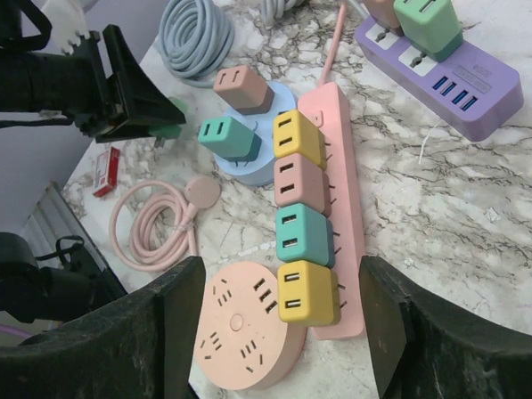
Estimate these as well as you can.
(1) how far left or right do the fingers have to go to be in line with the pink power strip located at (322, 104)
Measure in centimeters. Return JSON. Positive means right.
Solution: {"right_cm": 2.9}
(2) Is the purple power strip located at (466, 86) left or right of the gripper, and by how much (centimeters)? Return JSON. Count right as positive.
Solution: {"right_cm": 13.1}
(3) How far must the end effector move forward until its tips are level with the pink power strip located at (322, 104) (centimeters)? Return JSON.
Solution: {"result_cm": 22.6}
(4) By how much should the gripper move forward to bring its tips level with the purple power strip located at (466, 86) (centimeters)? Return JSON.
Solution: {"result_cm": 17.1}
